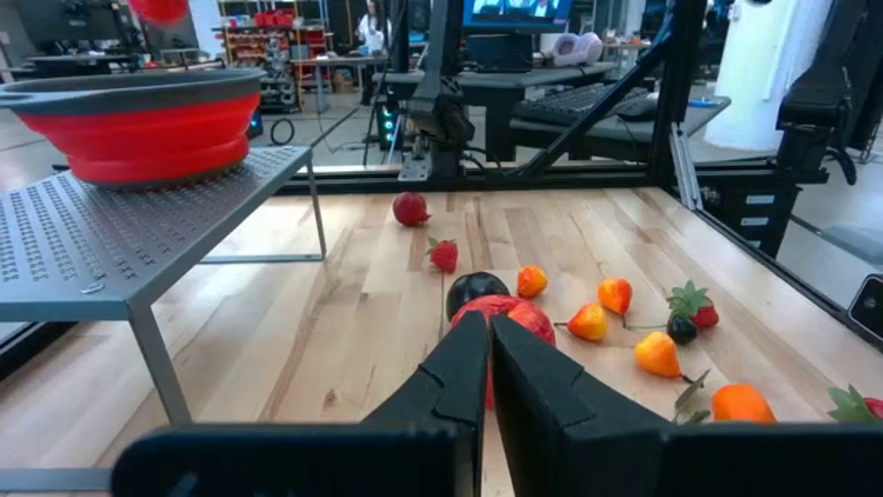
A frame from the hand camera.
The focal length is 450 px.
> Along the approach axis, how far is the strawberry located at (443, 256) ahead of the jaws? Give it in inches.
approximately 16.1 inches
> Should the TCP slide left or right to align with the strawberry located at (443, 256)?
left
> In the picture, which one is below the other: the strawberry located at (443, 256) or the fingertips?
the fingertips
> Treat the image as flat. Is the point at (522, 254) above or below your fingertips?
above
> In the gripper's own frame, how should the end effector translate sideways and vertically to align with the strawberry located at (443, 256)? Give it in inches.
left: 0.6 inches, down: 5.2 inches
